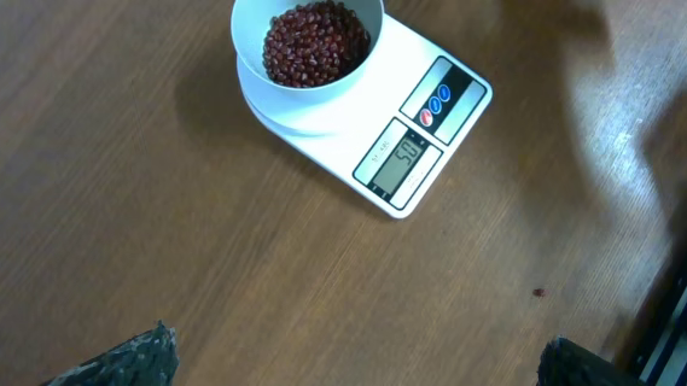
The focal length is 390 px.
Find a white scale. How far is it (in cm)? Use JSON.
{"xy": [383, 134], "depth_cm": 35.1}
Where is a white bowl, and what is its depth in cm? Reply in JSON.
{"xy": [246, 30], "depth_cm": 32.0}
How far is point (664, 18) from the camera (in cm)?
38.2
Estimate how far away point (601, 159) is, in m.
0.362
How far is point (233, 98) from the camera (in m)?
0.388
